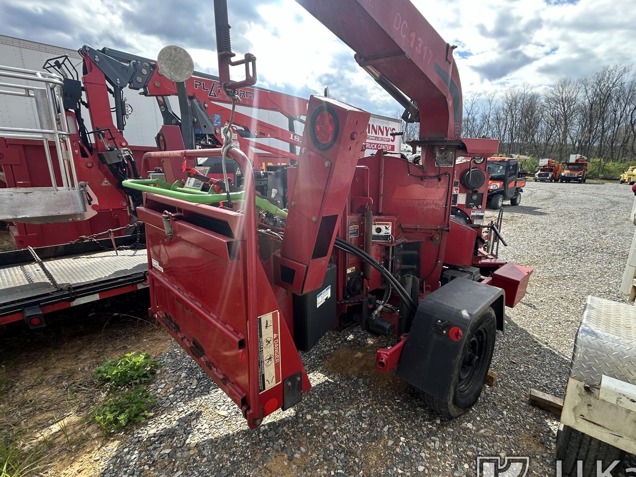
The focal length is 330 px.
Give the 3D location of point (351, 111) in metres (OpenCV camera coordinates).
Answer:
(0.21, -0.75, 1.99)

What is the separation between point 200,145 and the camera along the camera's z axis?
6.31 metres

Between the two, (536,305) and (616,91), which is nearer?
(536,305)

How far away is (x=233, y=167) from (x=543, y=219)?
12.5 m

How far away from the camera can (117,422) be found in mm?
2776

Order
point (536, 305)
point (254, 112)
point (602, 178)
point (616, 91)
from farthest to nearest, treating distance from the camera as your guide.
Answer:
point (616, 91)
point (602, 178)
point (254, 112)
point (536, 305)

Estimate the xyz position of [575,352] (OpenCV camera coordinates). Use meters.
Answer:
(1.55, 0.69, 1.86)

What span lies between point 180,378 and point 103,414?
2.07ft

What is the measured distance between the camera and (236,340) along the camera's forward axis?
201 cm

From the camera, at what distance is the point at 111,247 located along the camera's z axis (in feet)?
19.1

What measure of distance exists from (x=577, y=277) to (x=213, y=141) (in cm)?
769

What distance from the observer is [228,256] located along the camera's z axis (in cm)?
191

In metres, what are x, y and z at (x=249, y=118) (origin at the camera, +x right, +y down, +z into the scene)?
(-1.22, -2.17, 6.31)

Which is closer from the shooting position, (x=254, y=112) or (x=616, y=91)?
(x=254, y=112)

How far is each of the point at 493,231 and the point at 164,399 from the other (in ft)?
14.5

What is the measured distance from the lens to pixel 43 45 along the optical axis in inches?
524

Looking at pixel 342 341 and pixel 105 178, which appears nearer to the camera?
pixel 342 341

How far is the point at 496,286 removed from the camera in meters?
4.08

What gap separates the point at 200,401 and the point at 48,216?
1.91 metres

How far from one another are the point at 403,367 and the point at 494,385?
125 centimetres

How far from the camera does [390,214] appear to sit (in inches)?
138

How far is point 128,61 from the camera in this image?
5.90 m

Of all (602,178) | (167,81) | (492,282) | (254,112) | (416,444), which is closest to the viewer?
(416,444)
